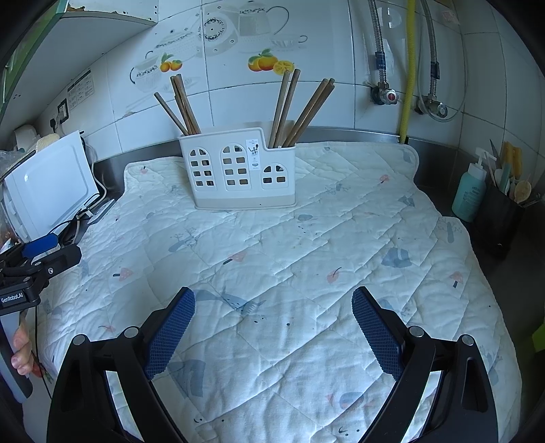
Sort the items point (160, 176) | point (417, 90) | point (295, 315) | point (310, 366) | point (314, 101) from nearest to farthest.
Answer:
1. point (310, 366)
2. point (295, 315)
3. point (314, 101)
4. point (417, 90)
5. point (160, 176)

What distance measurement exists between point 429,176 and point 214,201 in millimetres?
520

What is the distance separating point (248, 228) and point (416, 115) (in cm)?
46.7

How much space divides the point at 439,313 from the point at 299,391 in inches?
6.82

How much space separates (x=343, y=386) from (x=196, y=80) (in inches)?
23.18

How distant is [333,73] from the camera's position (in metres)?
0.340

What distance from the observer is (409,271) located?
0.726 feet

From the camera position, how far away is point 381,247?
26.2 cm

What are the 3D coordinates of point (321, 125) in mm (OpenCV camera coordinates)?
(112, -240, 421)

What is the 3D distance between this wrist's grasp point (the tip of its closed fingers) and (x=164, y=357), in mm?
79

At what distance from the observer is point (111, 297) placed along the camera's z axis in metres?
0.217

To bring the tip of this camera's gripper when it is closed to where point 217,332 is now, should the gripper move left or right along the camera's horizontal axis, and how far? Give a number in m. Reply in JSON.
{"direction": "left", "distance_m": 0.055}

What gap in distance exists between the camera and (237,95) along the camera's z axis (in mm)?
396

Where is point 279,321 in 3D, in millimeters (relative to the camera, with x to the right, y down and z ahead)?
(8, 88, 194)

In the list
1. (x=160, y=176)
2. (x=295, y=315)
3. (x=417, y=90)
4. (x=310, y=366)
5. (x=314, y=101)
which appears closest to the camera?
(x=310, y=366)

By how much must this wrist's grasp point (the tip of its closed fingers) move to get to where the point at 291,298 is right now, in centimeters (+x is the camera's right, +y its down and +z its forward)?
(2.0, 3.4, 8.7)

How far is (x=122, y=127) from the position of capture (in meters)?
0.445

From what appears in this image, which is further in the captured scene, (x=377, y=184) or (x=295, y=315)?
(x=377, y=184)

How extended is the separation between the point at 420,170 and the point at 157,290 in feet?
1.946

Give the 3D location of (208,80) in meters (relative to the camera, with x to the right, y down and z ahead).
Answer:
(-0.145, -0.346, 0.374)

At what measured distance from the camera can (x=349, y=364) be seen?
14.9 centimetres

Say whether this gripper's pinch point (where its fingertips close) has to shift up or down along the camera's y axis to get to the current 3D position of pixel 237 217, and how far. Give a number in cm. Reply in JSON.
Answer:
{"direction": "up", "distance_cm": 6.1}

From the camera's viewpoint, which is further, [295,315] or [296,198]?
[296,198]

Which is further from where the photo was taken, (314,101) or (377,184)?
(377,184)

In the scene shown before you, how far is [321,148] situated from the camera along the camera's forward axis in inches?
16.56

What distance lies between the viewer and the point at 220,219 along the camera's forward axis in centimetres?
34.4

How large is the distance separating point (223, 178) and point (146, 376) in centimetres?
32.4
